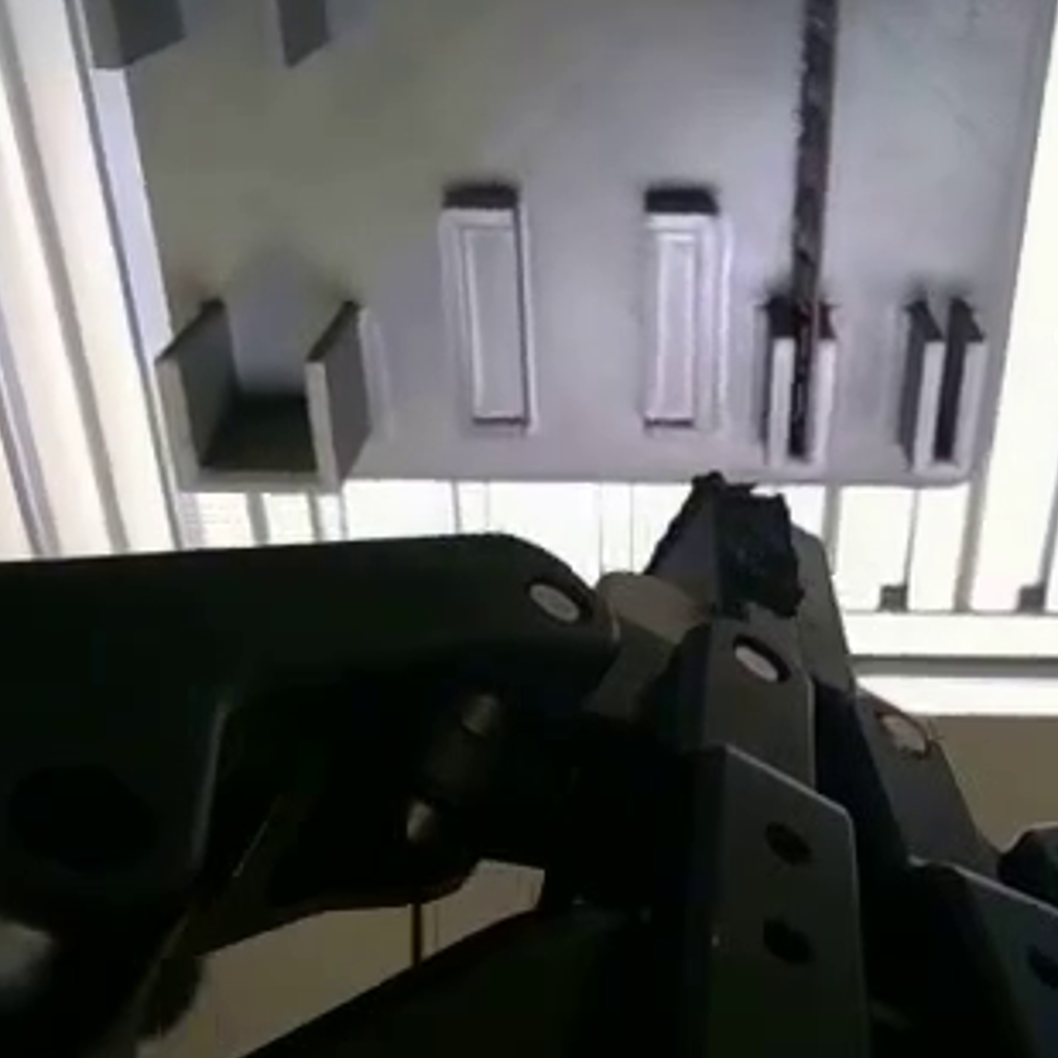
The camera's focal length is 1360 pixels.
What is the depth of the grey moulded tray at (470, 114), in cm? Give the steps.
Real size ≈ 20.7 cm
Edge pixels: (138, 150), (1028, 150)
Apparent size = 1028 - 138 = 890 px
Depth = focal length * real size / apparent size = 1360 * 20.7 / 890 = 31.6 cm
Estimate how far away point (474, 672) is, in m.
0.100
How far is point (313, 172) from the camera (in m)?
0.314
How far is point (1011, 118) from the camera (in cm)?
31.1
